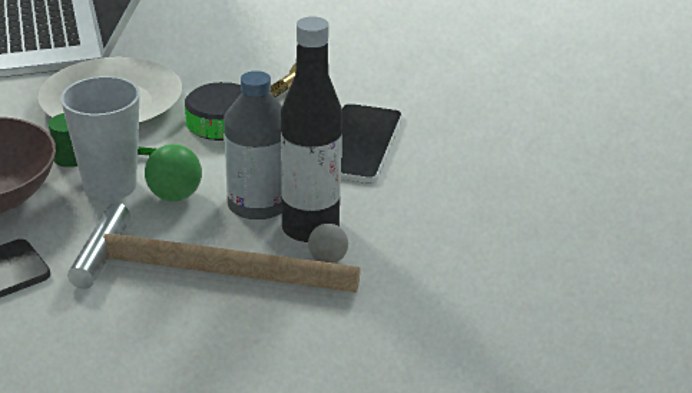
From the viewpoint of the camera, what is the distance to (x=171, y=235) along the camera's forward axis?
1.160 m

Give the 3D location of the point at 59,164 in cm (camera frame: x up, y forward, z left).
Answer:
(3.6, 126.1, 32.4)

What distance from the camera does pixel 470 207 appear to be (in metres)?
1.217

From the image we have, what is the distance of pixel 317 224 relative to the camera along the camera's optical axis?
1145mm

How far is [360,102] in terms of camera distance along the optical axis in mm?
1394

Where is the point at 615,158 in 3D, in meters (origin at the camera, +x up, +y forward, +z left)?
(0.043, 1.303, -0.301)

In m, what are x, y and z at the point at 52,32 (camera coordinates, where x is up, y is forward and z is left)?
(0.222, 1.508, 0.397)

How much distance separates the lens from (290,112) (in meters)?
1.084

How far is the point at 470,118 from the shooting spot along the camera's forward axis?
136.9 centimetres

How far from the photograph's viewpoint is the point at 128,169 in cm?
119.7

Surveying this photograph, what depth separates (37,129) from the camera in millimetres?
1231

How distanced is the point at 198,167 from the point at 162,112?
0.161 m

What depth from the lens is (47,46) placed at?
147.3cm

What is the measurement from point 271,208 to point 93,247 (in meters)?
0.194
